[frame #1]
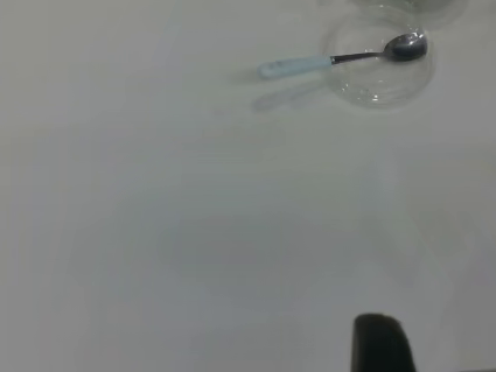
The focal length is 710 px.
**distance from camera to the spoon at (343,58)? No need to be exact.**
56 cm

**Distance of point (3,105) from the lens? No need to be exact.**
55 cm

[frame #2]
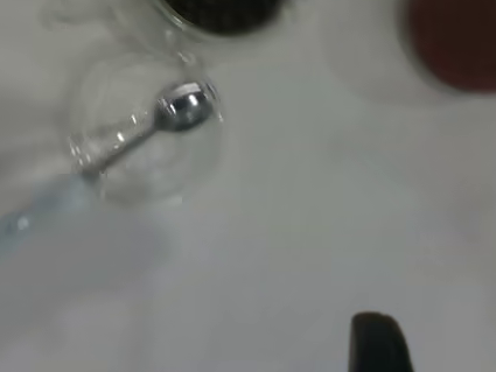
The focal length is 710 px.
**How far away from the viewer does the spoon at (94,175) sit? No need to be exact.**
40 cm

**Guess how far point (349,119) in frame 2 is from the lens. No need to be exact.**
44 cm

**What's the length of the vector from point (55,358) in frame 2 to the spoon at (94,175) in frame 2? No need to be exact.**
10 cm

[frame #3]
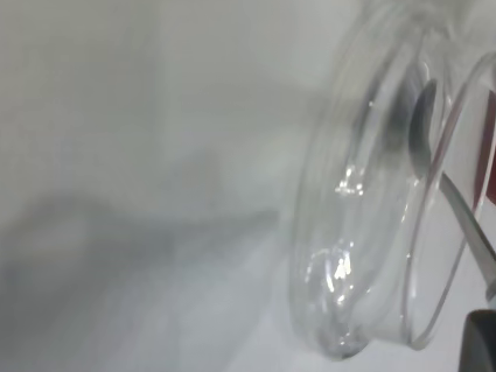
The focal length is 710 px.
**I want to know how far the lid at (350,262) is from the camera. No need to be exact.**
19 cm

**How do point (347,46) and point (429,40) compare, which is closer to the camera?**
Point (347,46)

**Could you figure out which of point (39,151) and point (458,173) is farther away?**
Point (458,173)

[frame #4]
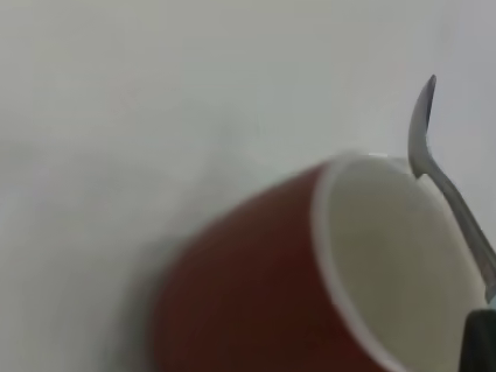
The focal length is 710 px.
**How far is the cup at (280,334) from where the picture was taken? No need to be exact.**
20 cm

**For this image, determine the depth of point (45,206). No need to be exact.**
25 cm

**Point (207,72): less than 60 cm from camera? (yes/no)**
Yes

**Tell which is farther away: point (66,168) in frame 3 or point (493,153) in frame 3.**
Point (493,153) in frame 3

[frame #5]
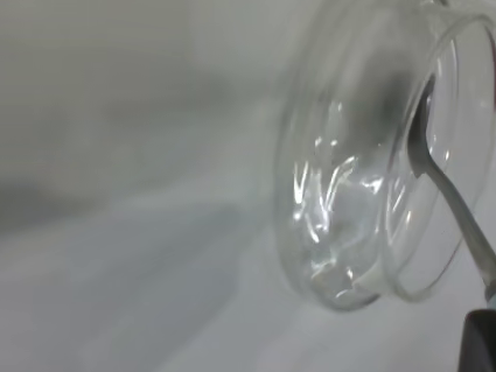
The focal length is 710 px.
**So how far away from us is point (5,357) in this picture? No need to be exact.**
11 cm

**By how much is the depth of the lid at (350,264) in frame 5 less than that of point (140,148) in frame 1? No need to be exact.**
32 cm

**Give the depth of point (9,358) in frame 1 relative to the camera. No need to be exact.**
47 cm

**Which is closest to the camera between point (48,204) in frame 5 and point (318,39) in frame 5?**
Point (48,204) in frame 5

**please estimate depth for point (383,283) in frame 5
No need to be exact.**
24 cm

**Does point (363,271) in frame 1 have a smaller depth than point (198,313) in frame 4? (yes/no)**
No

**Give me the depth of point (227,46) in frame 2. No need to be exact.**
42 cm

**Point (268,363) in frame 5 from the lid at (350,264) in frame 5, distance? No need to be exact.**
4 cm

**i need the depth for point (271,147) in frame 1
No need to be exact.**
53 cm

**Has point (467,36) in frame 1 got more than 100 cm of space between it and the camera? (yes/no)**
No

